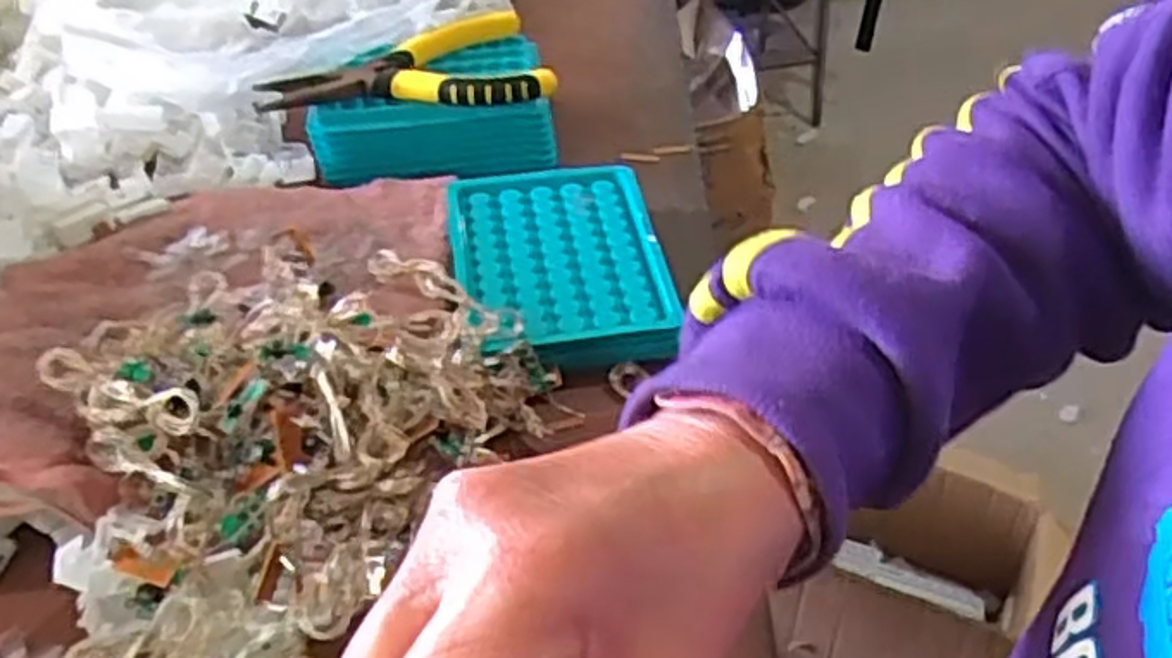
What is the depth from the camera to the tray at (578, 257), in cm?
49.8
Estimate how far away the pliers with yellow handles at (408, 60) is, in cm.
58.0
